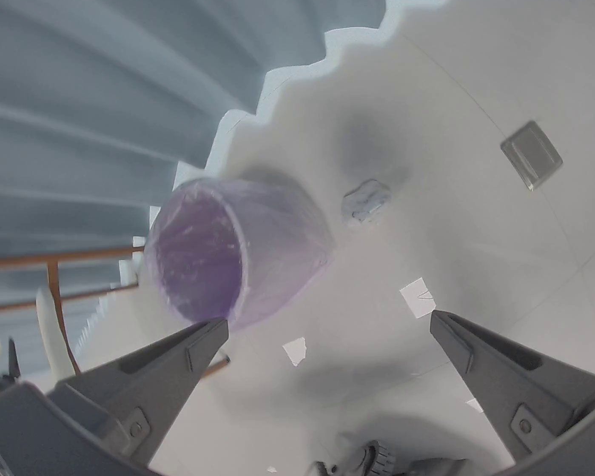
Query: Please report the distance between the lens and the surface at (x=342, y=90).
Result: 44.6 centimeters
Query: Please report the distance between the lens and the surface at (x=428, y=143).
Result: 37.1 centimeters
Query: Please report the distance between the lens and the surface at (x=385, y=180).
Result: 41.9 centimeters
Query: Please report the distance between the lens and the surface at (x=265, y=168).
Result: 54.9 centimeters
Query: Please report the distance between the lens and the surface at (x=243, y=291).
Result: 28.4 centimeters
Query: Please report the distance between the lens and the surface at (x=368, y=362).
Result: 45.0 centimeters
